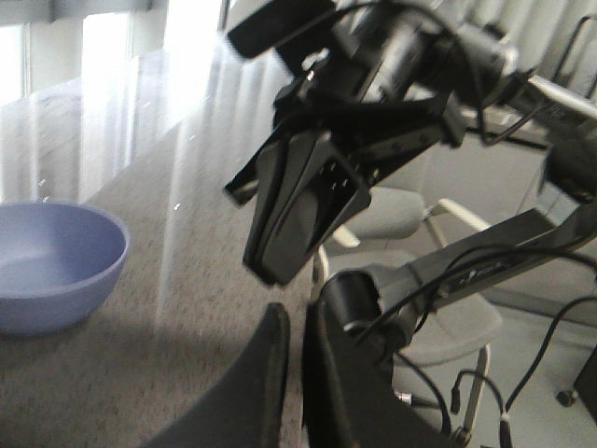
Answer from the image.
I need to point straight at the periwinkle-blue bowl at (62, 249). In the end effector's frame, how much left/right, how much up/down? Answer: 22.6 centimeters to the left / 12.8 centimeters down
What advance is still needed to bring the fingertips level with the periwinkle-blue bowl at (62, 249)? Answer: 31.6 centimeters
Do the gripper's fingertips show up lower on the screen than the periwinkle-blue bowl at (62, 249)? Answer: yes
